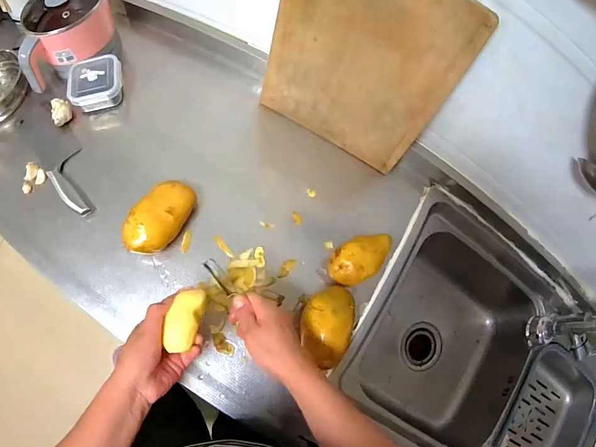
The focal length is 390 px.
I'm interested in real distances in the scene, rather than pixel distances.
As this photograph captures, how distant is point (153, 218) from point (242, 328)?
0.675 ft

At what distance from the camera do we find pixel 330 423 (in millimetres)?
381

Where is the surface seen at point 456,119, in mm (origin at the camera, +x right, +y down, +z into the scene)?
(247, -155, 542)

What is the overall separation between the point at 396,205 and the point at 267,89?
31.4 centimetres

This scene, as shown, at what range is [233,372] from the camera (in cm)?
54.0

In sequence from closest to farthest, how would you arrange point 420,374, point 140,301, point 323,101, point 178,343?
point 178,343 → point 140,301 → point 323,101 → point 420,374

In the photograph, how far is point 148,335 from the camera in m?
0.39

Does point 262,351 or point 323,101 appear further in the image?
point 323,101

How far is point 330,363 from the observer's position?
0.52m

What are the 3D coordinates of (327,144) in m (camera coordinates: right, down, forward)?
(0.057, -0.142, 0.693)

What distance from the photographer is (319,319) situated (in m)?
0.53

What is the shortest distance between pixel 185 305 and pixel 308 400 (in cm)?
17.7

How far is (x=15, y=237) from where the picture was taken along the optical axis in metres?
0.53

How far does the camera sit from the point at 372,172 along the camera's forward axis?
70.6 cm

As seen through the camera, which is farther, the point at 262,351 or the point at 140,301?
the point at 140,301

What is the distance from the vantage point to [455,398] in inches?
30.13

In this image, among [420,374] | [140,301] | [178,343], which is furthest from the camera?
[420,374]

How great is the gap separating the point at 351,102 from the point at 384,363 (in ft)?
1.75

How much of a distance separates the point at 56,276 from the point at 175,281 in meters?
0.20

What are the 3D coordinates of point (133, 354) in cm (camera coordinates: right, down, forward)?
(-16.8, 14.1, 36.6)

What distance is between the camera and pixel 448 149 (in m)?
0.61

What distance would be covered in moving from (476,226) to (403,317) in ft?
0.85

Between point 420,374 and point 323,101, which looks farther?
point 420,374
